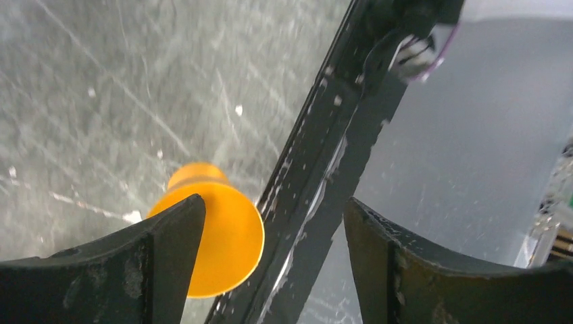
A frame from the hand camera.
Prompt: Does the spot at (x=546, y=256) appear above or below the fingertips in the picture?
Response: below

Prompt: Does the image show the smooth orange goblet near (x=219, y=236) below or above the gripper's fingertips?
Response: below

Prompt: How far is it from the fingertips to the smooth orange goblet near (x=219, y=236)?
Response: ~8.2 cm

